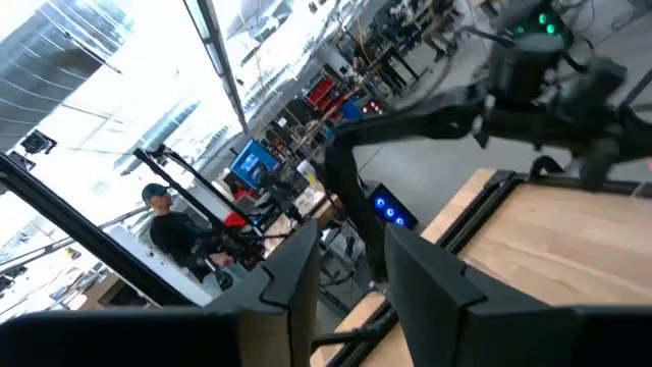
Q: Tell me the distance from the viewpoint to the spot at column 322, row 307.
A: Estimated at 2.814 m.
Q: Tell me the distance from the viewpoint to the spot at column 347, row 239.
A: Estimated at 3.217 m.
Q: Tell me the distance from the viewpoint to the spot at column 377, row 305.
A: Estimated at 0.852 m.
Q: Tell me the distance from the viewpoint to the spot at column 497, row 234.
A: Estimated at 0.728 m.
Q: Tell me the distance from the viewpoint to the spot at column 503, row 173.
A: Estimated at 0.830 m.
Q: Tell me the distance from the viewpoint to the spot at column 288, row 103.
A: Estimated at 5.444 m.
